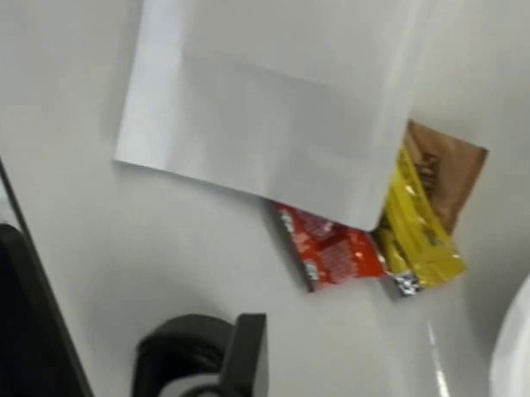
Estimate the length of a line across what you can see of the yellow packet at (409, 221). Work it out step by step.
True span: about 2.6 cm
Endpoints: (376, 239), (432, 210)
Span in the image = sqrt((432 - 376)^2 + (239 - 210)^2) = 63 px
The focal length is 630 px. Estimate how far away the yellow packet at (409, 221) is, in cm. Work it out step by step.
Distance from the camera = focal length * true span / span in the image = 630 * 2.6 / 63 = 26.0 cm
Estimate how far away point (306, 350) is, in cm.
28.6
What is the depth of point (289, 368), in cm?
28.9
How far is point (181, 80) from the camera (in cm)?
25.8
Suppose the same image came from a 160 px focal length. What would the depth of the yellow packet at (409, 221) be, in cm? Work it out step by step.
Distance from the camera = focal length * true span / span in the image = 160 * 2.6 / 63 = 6.6 cm
